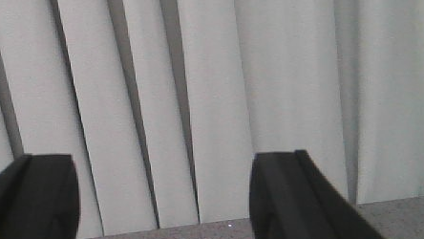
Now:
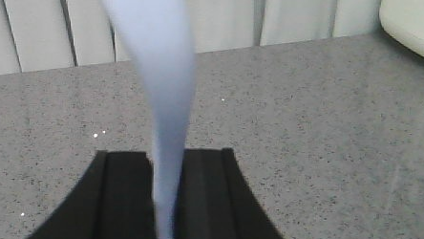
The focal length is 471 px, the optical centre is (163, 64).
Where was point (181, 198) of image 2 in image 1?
on the gripper
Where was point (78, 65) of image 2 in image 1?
[161, 227]
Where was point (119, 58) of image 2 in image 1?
[204, 219]
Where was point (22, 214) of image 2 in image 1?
out of view
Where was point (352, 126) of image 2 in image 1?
out of view
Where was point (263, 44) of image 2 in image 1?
[360, 203]
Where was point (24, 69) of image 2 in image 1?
[107, 232]
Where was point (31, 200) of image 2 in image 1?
out of view
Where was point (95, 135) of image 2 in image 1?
out of view
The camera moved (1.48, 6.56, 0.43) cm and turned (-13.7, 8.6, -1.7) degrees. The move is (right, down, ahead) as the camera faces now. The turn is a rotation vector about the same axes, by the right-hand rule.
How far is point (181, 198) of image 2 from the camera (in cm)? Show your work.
In image 1: it moves with the camera, so can't triangulate
Depth by eye ≈ 9.5 cm
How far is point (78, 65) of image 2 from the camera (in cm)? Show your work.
In image 1: (161, 227)
Lens distortion: small
With the camera's turn undone = (161, 227) rotated by (13.7, -8.6, 1.7) degrees = (88, 108)
Disparity in y = 108 - 65 = 43 px
Pixels from centre = 108 - 64 = 44 px
Depth = (focal length × move down - pixels from centre × move ahead) / disparity = (471 × 6.56 - 44 × 0.43) / 43 = (3089.76 - 18.92) / 43 = 3070.84 / 43 = 71.4 cm
